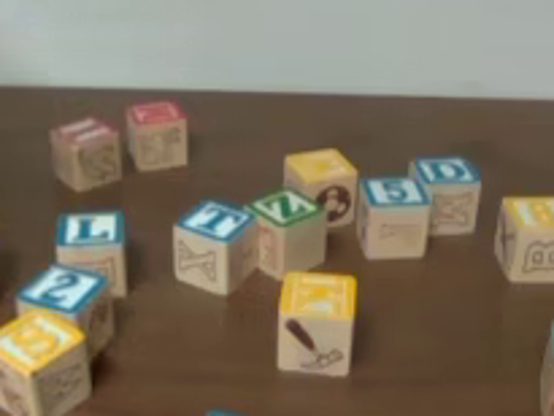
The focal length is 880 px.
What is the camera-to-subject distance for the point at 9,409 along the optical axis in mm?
334

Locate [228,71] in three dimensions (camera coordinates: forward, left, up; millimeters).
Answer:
(619, 35, 95)

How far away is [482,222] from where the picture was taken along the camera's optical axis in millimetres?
476

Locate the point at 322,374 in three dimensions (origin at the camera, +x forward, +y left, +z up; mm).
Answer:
(365, -18, -69)

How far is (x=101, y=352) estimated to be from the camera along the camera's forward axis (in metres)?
0.37

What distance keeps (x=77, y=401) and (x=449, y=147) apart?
0.31m

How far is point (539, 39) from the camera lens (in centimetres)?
60.3

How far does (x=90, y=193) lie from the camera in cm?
49.4

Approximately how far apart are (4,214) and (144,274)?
0.329ft

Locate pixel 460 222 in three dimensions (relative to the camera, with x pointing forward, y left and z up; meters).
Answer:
(0.459, -0.093, -0.008)

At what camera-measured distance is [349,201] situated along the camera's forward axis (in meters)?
0.45

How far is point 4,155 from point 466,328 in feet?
0.98

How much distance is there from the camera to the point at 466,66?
614mm

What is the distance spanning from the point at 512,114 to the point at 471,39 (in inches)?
2.27

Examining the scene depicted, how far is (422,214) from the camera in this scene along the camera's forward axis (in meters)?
0.43

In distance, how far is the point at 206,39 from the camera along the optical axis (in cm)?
60.6

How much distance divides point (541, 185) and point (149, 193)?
0.23 metres
